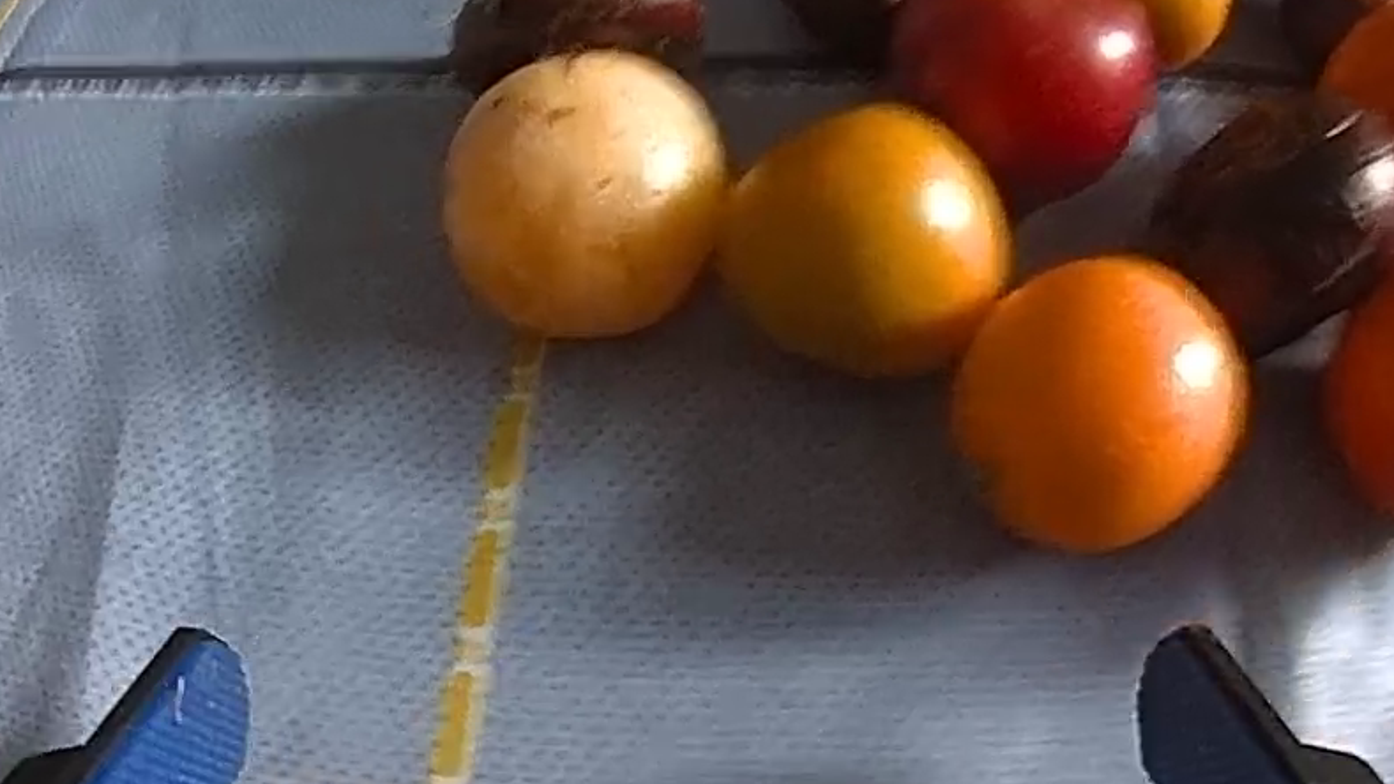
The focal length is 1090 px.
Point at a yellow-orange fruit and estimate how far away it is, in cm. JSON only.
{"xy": [861, 237], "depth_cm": 13.3}
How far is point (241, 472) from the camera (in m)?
0.154
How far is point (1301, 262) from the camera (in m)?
0.126
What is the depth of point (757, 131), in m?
0.184
